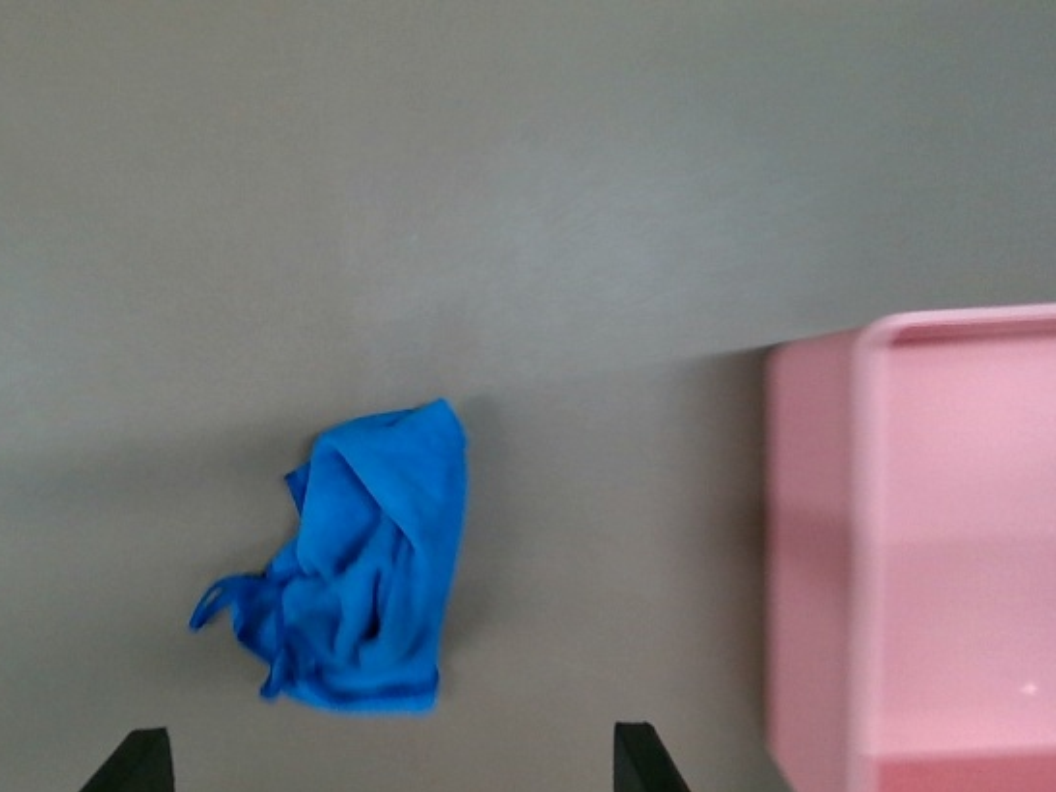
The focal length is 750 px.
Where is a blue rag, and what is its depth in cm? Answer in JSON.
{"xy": [342, 617], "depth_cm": 33.6}
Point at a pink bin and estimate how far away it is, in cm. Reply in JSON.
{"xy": [912, 424], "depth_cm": 34.7}
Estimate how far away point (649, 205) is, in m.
0.333
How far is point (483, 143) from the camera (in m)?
0.329
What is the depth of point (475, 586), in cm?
36.2
